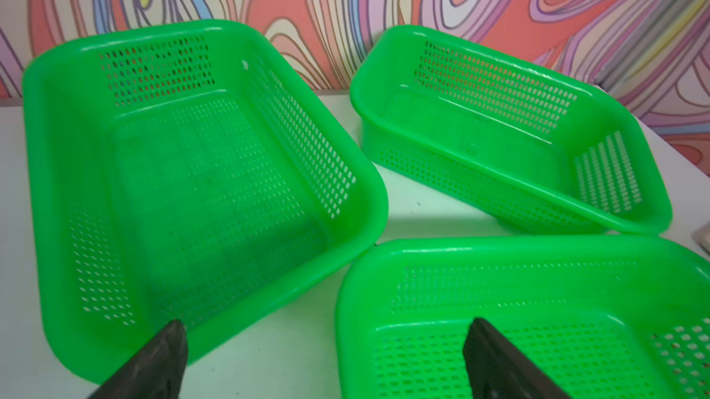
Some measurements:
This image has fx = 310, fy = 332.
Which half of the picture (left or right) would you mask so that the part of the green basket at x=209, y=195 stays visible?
right
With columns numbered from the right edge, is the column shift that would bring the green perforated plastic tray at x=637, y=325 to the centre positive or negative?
positive
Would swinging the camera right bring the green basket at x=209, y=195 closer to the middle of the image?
no
